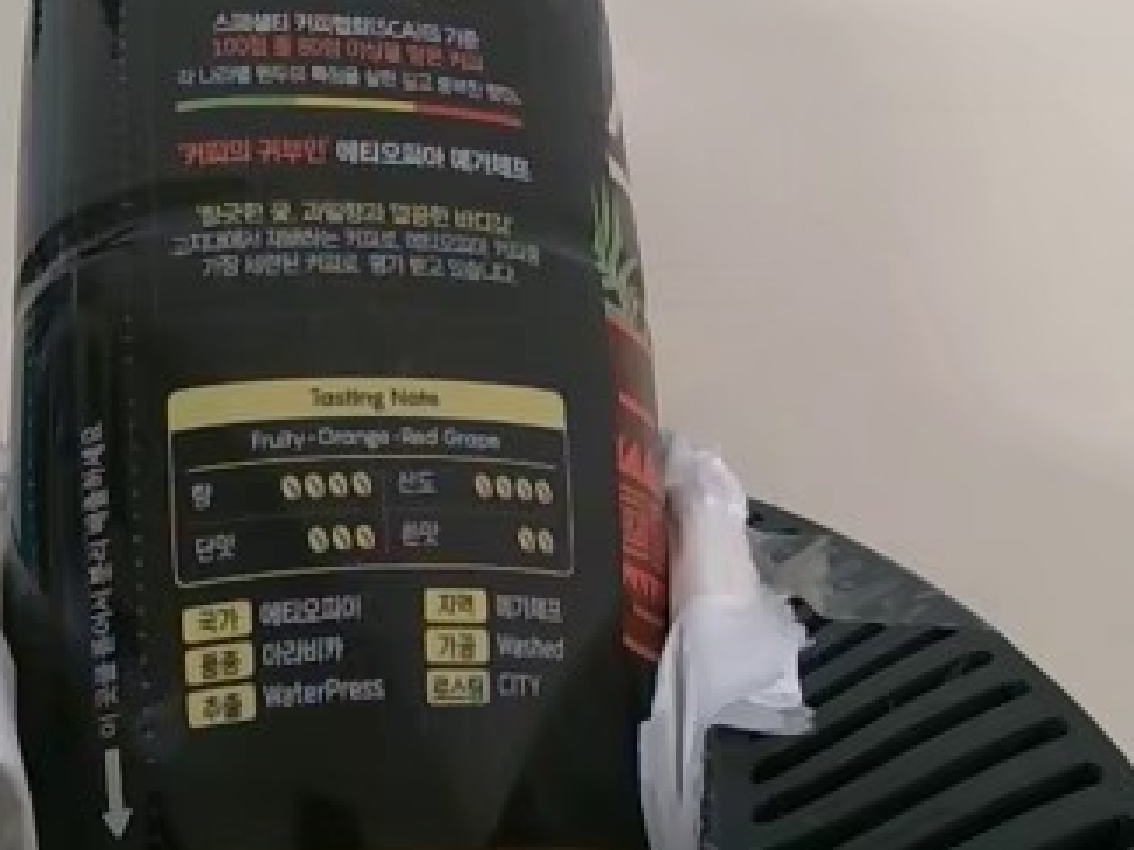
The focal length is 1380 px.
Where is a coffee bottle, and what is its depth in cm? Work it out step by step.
Pixel: (334, 330)
Opposite edges: (15, 342), (645, 342)
Size in the image = 645 - 15 = 630 px
Real size ≈ 5.0 cm
Distance from the camera = focal length * real size / size in the image = 1380 * 5.0 / 630 = 11.0 cm
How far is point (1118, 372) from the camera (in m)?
0.225
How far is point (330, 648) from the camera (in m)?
0.094
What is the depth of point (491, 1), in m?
0.111
